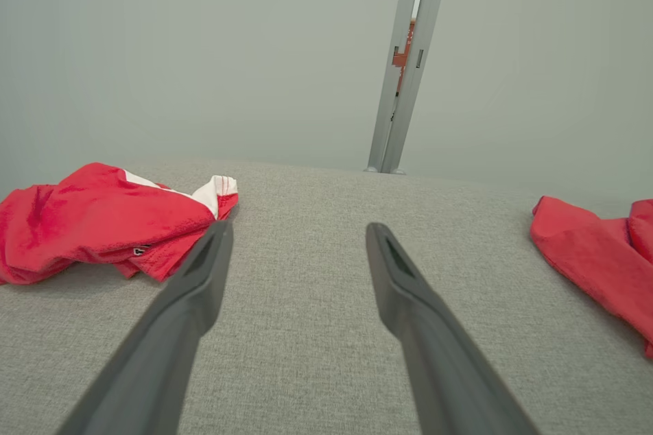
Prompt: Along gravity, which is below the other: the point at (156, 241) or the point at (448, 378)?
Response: point at (156, 241)

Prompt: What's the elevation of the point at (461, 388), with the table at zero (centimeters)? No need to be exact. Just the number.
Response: 14

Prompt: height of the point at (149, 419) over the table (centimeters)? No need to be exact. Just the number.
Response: 14

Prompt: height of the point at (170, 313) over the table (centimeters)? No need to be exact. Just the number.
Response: 14

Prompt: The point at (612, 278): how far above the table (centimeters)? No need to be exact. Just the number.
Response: 3

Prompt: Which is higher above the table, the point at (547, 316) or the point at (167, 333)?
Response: point at (167, 333)

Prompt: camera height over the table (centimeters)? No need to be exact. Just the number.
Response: 20

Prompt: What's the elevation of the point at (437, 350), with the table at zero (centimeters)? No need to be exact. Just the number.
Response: 14

